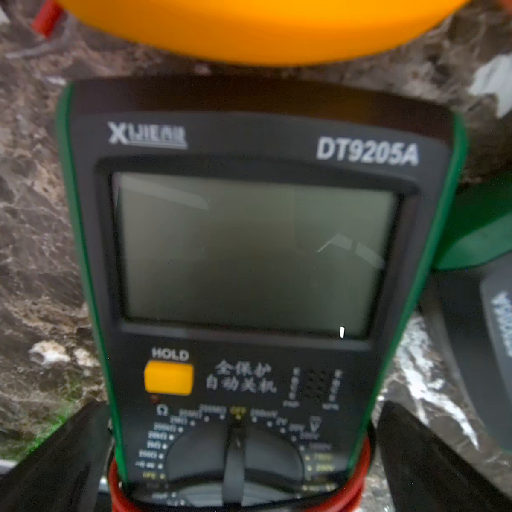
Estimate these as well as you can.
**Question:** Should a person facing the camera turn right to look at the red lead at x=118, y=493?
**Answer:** Yes

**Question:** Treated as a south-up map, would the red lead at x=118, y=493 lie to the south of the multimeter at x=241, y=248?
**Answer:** No

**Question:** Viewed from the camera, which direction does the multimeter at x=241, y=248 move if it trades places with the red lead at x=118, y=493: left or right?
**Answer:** Left

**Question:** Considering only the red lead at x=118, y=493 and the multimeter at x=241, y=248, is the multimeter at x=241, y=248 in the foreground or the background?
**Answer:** The foreground

